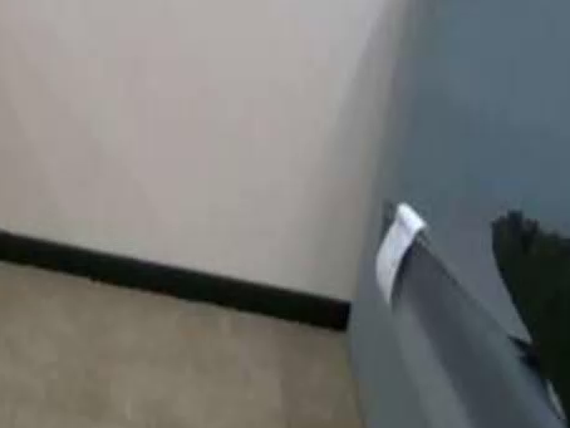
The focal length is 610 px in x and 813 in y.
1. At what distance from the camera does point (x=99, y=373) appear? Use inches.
37.0
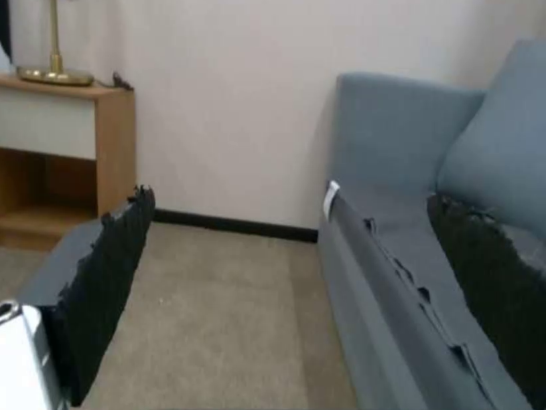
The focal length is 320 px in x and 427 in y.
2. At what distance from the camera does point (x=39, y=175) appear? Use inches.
50.7
